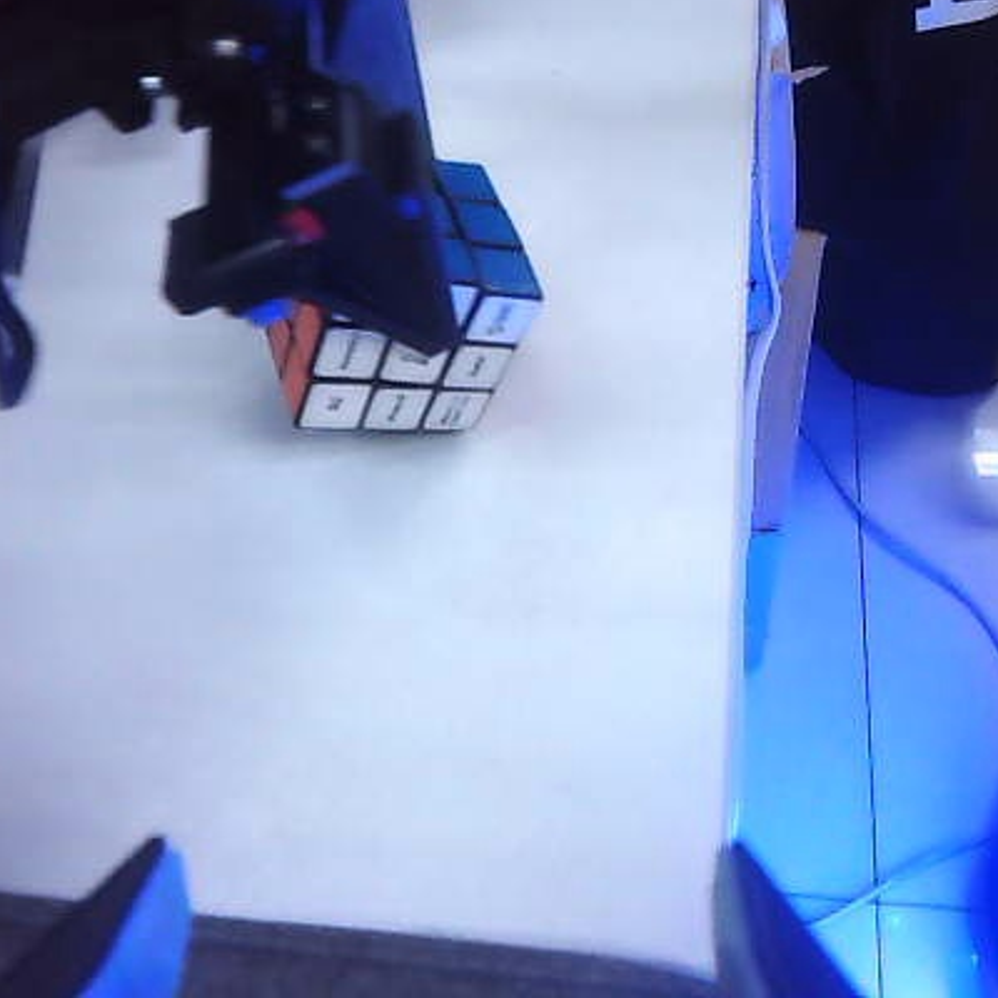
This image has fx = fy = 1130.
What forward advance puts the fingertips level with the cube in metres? 0.208
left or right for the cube left
